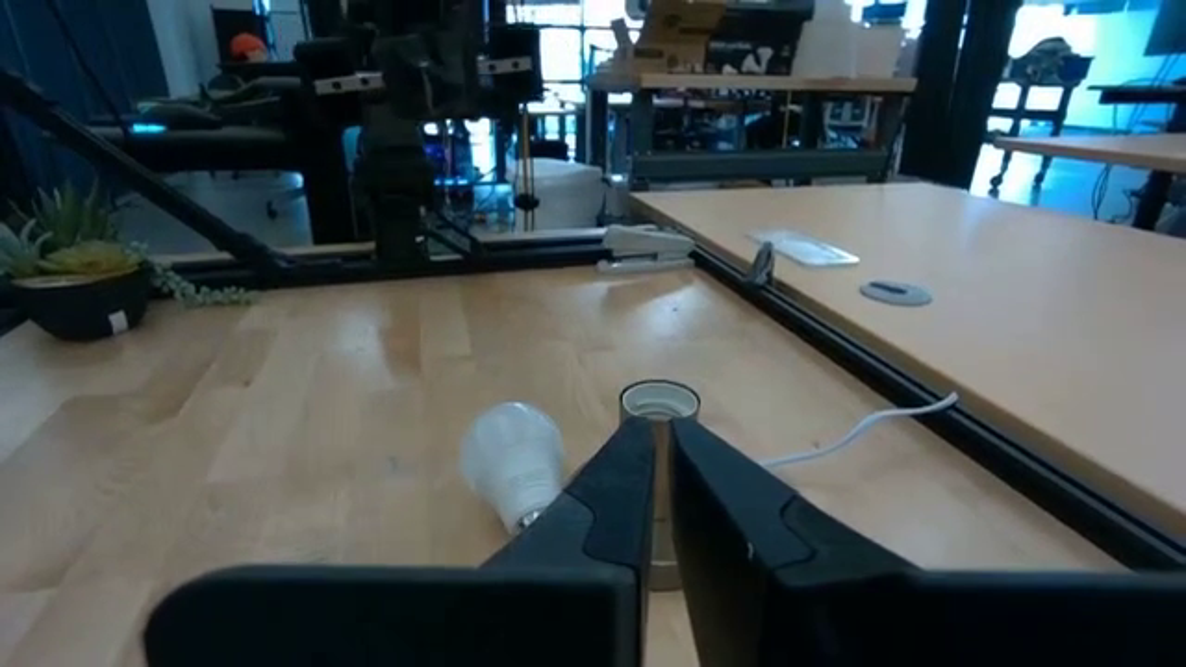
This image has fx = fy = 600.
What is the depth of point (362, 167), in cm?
65.8
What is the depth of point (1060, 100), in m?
3.702
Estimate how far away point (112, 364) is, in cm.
50.7
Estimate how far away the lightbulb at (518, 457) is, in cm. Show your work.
Actual size ≈ 5.5 cm
Edges: (478, 493), (555, 426)
Size in the image = √((555 - 478)² + (493 - 426)²) = 102 px
Distance from the camera = focal length × actual size / size in the image = 600 × 5.5 / 102 = 32.4 cm
